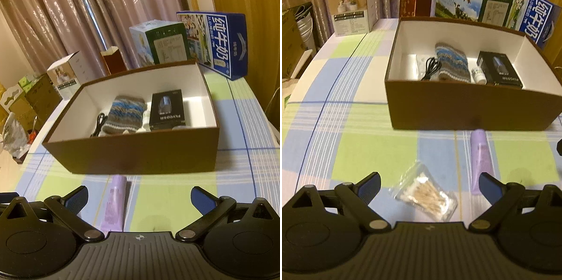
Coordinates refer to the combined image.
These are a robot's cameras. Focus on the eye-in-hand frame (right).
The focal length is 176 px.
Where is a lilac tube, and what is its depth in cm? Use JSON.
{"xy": [479, 157], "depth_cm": 27.8}
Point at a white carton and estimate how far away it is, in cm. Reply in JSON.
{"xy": [353, 9], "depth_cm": 41.1}
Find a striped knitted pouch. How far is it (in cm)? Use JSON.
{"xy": [452, 61], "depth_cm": 37.8}
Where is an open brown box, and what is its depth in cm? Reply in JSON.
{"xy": [472, 110], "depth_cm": 27.5}
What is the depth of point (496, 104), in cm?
26.3
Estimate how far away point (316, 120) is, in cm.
31.3
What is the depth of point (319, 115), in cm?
32.1
